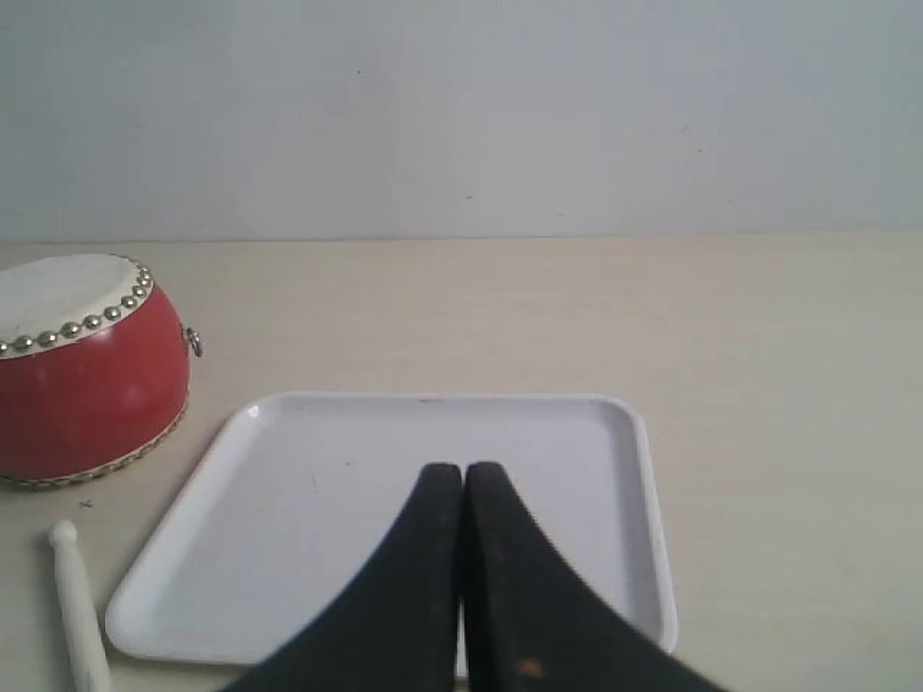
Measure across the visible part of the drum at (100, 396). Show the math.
Physical size ≈ 13.5 cm
Edge pixels: (100, 254), (100, 475)
Apparent size = 475 - 254 = 221 px
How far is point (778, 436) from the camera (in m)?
0.415
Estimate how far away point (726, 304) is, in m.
0.546
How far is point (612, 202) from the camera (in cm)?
66.0
